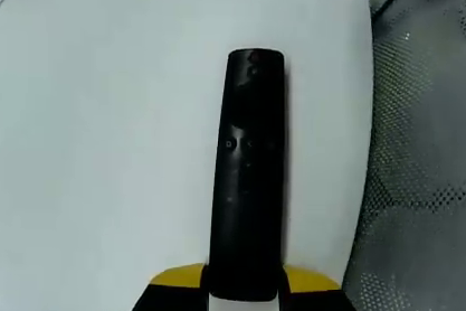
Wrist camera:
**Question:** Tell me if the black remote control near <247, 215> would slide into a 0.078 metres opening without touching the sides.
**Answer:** Yes

